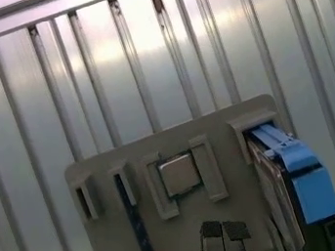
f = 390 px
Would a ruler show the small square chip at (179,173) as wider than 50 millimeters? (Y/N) N
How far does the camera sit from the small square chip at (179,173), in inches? It's about 13.9 inches away.
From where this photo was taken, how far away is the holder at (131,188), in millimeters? It's about 343 millimeters away.
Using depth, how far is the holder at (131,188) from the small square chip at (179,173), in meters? I get 0.044 meters.
